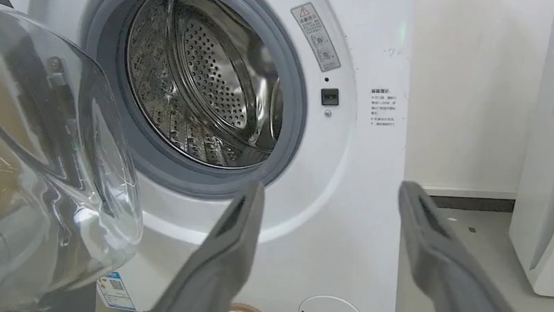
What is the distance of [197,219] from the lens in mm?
589

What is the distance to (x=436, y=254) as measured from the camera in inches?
2.91

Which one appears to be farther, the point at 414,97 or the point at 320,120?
the point at 414,97

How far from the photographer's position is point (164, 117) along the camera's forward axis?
2.241 ft

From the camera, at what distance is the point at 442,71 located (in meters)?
0.809

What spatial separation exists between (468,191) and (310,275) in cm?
62.1

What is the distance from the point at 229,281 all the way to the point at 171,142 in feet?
1.970

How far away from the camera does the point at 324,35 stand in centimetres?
40.4

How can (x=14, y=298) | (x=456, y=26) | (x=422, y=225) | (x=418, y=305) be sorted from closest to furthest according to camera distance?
(x=422, y=225) < (x=14, y=298) < (x=418, y=305) < (x=456, y=26)

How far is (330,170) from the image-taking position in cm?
47.4

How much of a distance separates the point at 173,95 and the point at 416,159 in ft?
2.123

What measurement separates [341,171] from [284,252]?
17.6 cm

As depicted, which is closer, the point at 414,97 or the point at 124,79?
the point at 124,79

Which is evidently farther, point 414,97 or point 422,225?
point 414,97

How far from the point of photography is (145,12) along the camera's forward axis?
54.8cm

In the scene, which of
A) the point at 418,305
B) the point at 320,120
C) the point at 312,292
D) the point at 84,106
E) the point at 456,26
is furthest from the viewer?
the point at 456,26

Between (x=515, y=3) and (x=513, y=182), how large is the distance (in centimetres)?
46.4

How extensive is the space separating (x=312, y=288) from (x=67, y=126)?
0.420 m

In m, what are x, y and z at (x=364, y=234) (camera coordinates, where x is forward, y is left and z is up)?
(0.481, -0.129, -0.115)

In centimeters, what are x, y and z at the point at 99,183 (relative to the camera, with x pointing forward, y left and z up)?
(32.8, 15.8, -2.5)

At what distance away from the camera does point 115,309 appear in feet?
2.582

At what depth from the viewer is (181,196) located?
58.2 cm

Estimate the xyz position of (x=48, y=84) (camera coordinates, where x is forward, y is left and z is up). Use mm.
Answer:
(316, 193, 61)
